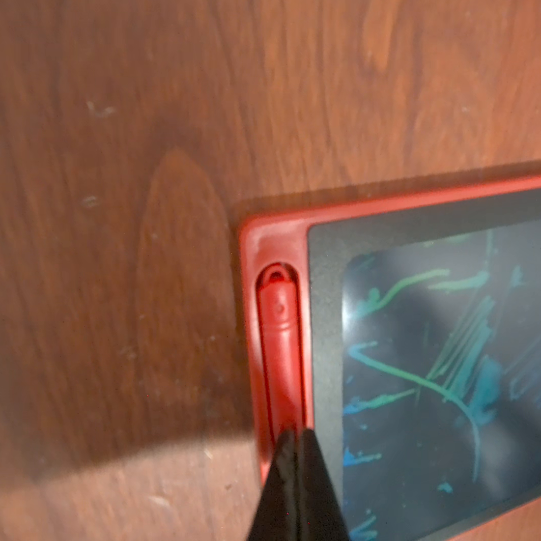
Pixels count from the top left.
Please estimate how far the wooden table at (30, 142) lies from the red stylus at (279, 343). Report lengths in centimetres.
6.1 centimetres.
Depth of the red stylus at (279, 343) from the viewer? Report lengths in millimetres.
81 millimetres.
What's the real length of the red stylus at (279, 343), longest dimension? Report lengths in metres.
0.042 metres.
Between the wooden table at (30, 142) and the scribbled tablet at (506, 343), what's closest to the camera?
The wooden table.
